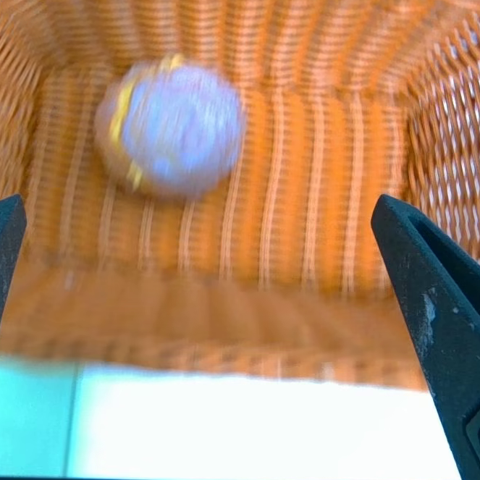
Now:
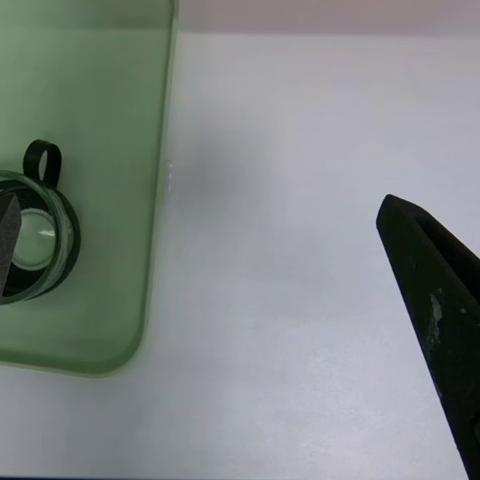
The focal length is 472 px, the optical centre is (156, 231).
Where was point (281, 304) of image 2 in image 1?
out of view
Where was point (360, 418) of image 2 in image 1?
out of view
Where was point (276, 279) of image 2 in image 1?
out of view
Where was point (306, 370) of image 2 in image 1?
out of view
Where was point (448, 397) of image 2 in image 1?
on the gripper
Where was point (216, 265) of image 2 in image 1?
out of view
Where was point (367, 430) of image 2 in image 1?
out of view
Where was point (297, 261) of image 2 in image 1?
out of view
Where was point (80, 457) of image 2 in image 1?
out of view
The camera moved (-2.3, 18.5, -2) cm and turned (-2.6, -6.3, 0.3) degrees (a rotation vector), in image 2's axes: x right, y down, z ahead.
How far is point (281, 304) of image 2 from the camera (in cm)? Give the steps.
Match in image 1: out of view, so can't triangulate
Estimated depth ≈ 29.1 cm
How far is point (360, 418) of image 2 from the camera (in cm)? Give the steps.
Match in image 1: out of view, so can't triangulate
Estimated depth ≈ 28.0 cm
